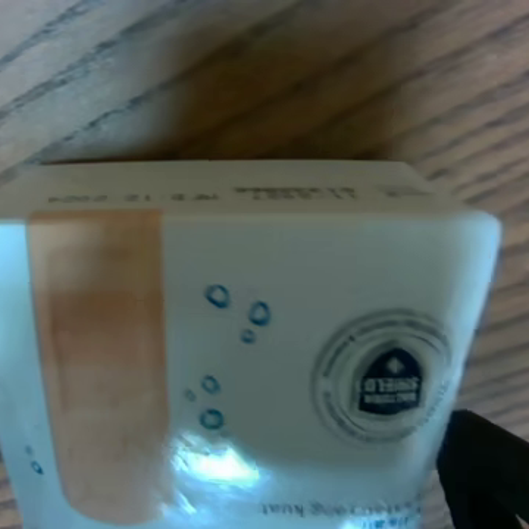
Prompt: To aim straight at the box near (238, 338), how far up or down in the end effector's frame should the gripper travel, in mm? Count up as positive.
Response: 33

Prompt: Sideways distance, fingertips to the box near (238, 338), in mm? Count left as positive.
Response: -5

